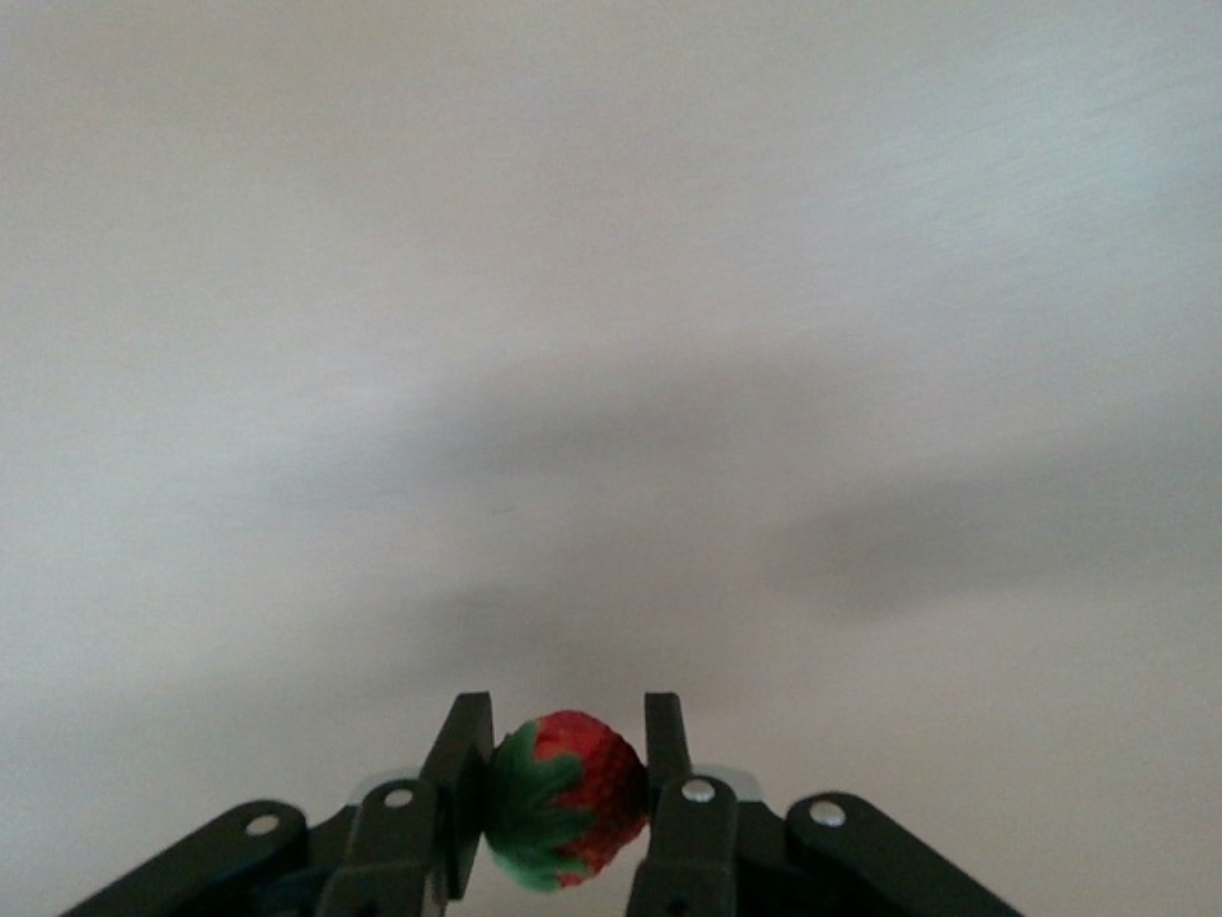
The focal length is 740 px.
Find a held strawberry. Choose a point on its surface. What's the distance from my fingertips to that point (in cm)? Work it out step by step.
Where the fingertips would meet: at (567, 730), depth ≈ 16.4 cm
Held strawberry: at (560, 801), depth ≈ 13.1 cm
Forward = object depth - fingertip depth = 13.1 - 16.4 = -3.3 cm
Right of the fingertips ≈ 0.1 cm
Down from the fingertips ≈ 0.1 cm
Straight-line distance = √(forward² + right² + down²) = √((-3.3)² + 0.1² + 0.1²) = 3.3 cm
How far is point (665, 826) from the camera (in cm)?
10.8
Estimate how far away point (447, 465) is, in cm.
25.6
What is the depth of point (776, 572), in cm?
23.8
